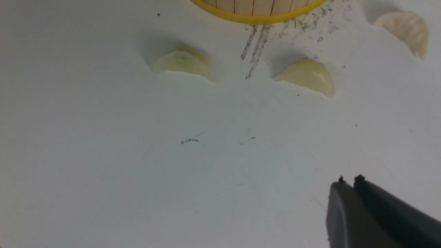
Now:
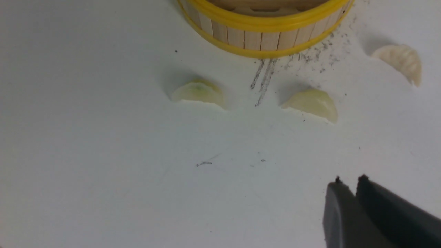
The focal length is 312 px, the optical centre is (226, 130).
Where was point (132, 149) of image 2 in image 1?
[111, 124]
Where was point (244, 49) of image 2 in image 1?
[235, 14]
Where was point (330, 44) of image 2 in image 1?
[330, 9]
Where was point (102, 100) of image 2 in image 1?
[76, 69]
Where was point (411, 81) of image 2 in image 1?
[416, 53]
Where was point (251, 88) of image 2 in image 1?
[242, 58]
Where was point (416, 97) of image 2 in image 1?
[420, 70]
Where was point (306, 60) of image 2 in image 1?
[302, 28]
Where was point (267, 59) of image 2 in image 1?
[260, 25]
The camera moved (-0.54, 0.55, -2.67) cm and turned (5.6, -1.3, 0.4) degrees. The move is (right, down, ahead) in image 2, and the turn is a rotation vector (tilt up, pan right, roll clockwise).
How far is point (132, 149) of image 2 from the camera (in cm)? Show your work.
In image 1: (111, 124)
Lens distortion: small
Corrected for the turn = (111, 124) rotated by (-5.6, 1.3, -0.4) degrees = (119, 155)
Disparity in x = 119 − 132 = -13 px
Pixels from centre = 119 − 226 = -107 px
Depth = (focal length × move right − pixels from centre × move ahead) / disparity = (312 × (-0.54) − (-107) × (-2.67)) / (-13) = (-168.48 − 285.69) / (-13) = -454.17 / (-13) = 34.9 cm
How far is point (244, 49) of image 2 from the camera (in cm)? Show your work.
In image 1: (235, 14)
Lens distortion: small
Corrected for the turn = (235, 14) rotated by (-5.6, 1.3, -0.4) degrees = (241, 47)
Disparity in x = 241 − 244 = -3 px, too small to triangulate
Depth by eye ≈ 35.0 cm
